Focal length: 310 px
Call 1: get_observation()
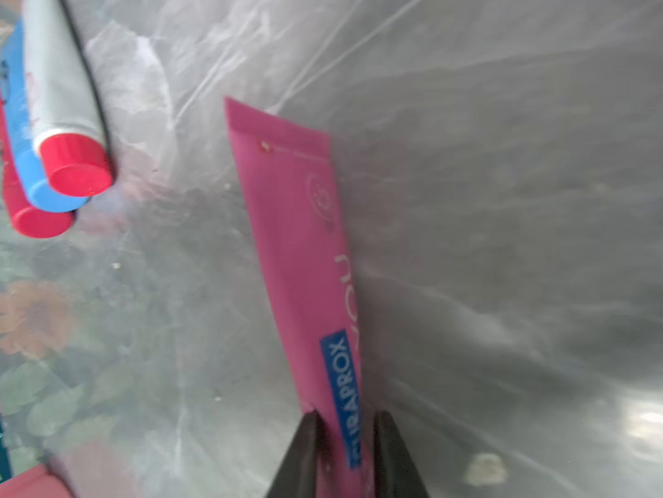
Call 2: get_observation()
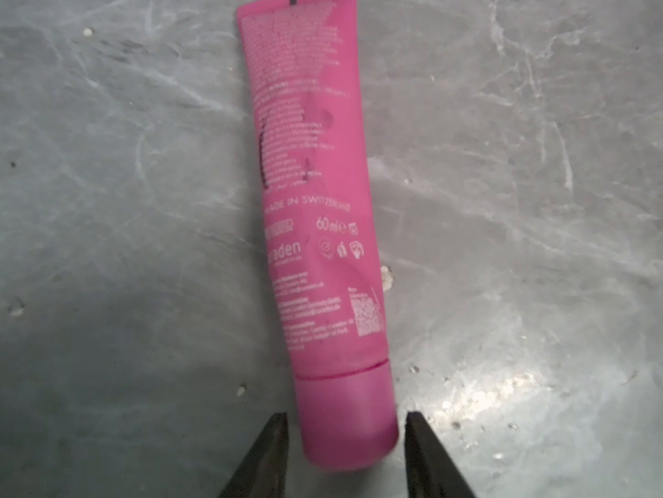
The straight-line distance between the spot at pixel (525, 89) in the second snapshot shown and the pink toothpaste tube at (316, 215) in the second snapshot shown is 4 inches.
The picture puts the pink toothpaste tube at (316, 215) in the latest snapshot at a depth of 4 inches.
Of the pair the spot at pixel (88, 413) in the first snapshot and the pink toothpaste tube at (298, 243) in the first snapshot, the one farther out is the spot at pixel (88, 413) in the first snapshot.
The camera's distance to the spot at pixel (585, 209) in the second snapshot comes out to 5 inches.
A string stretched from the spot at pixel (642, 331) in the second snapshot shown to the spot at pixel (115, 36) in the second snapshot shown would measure 9 inches.
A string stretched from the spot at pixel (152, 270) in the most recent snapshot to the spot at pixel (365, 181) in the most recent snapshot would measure 3 inches.
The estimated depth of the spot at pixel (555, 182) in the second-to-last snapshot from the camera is 3 inches.
